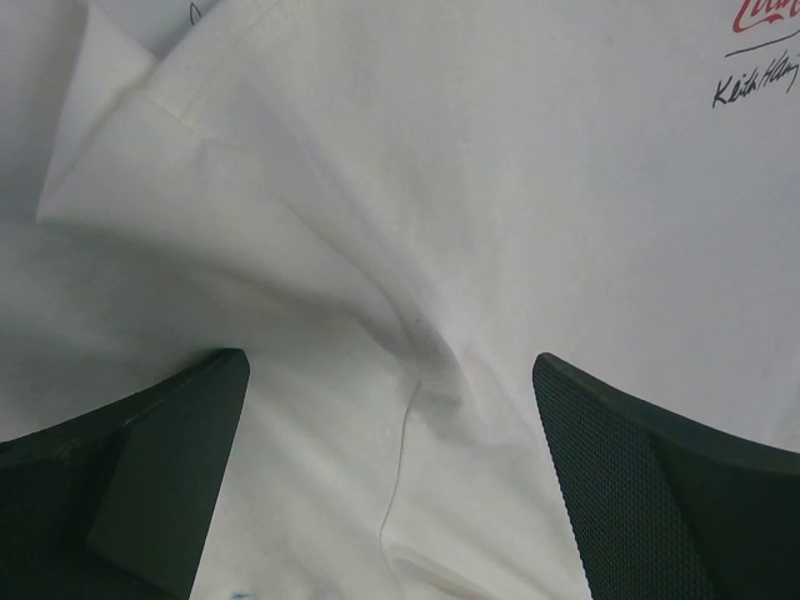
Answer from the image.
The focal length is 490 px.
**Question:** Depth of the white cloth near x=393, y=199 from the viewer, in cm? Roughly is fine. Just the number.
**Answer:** 16

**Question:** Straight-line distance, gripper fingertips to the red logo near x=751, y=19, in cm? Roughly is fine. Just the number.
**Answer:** 21

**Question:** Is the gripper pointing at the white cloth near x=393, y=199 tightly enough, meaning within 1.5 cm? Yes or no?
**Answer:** no

